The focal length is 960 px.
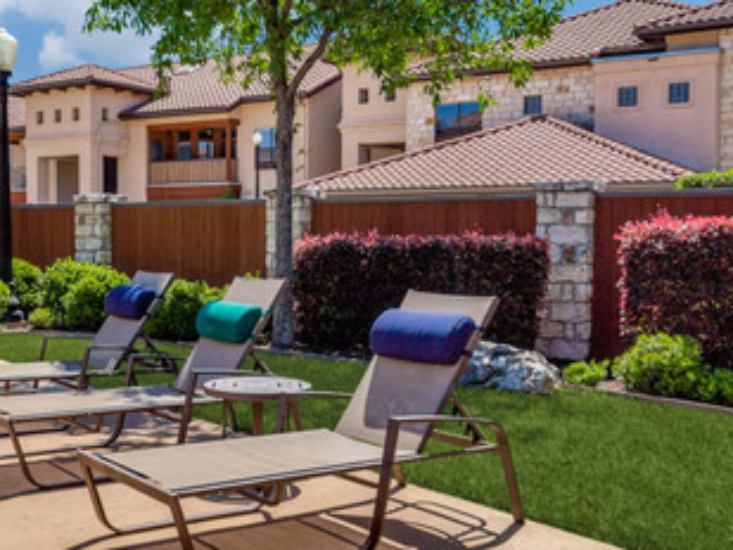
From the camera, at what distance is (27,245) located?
19.0 meters

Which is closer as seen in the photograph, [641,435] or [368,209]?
[641,435]

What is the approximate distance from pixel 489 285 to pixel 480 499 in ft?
20.1

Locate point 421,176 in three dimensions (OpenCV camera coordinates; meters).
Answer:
(1.24, -2.34, 23.04)

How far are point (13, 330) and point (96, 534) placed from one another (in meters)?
10.3

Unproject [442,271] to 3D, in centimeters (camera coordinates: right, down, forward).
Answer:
(89, -5, 1180)

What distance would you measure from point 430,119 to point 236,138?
9849 millimetres

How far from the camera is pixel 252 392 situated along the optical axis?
5.66 metres

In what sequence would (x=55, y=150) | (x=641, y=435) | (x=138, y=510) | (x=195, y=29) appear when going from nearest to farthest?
(x=138, y=510), (x=641, y=435), (x=195, y=29), (x=55, y=150)

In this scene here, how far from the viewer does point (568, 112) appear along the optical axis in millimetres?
29065

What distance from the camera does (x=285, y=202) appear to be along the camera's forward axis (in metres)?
12.8

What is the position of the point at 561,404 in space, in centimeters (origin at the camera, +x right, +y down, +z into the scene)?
(167, 113, 869)

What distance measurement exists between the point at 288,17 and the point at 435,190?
10.1 m

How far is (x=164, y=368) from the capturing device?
7660 mm

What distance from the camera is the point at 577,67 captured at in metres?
28.8

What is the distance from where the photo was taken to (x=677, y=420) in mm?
8024

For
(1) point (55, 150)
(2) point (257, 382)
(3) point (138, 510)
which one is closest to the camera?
(3) point (138, 510)

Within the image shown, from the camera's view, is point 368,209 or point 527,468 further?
point 368,209

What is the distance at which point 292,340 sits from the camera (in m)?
12.8

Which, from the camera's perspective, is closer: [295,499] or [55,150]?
[295,499]

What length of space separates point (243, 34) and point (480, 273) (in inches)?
185

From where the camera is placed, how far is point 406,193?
22.5 metres

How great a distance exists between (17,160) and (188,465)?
44.4 metres
